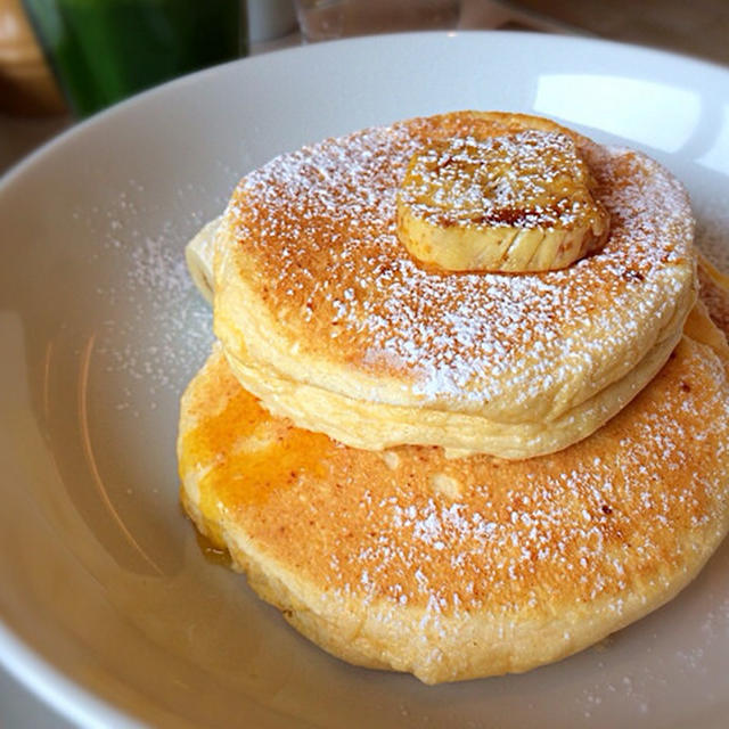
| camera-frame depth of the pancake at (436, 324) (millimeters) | 279 |
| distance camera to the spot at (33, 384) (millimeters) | 320 |
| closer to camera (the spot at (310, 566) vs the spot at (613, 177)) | spot at (310, 566) |
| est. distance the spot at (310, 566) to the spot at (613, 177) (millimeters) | 129 |
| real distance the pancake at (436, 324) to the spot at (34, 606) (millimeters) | 106 |
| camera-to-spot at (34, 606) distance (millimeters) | 261 |
